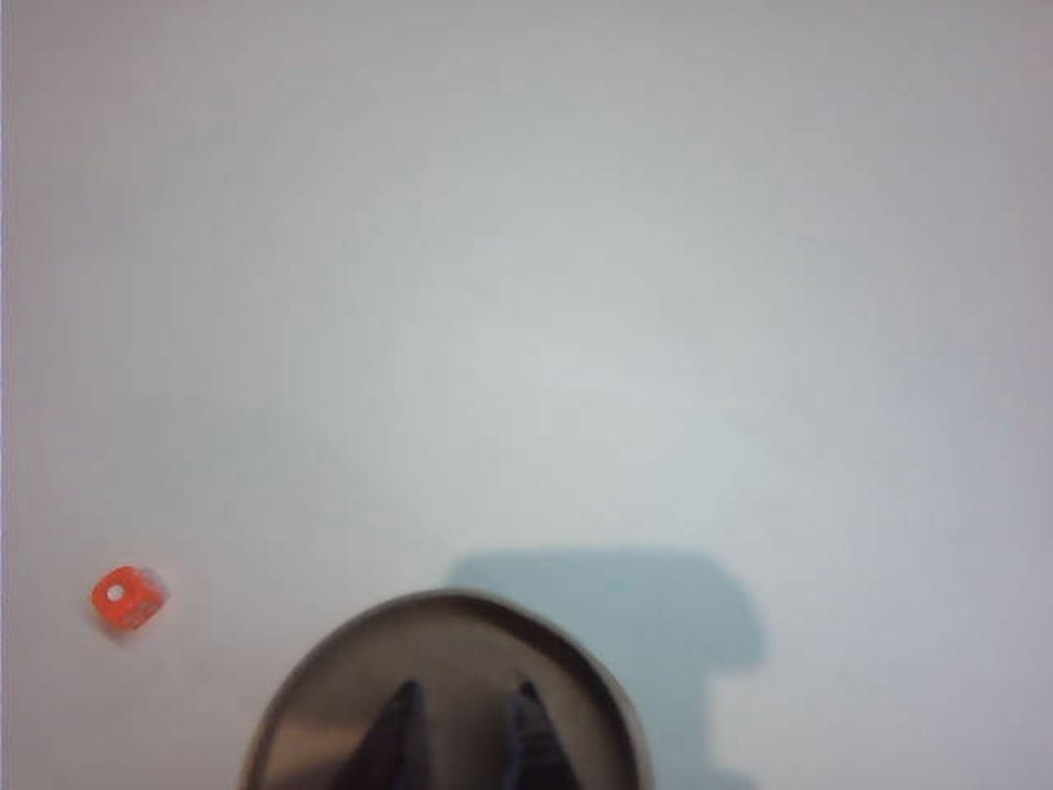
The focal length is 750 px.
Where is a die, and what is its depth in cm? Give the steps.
Location: (127, 601)
Edges: (104, 576), (148, 621)
Size in the image = √((148 - 104)² + (621 - 576)²) = 63 px
True size ≈ 1.6 cm
Distance from the camera = focal length · true size / size in the image = 750 · 1.6 / 63 = 19.0 cm
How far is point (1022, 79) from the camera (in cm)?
27.3
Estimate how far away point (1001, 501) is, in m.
0.208
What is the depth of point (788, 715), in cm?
18.6
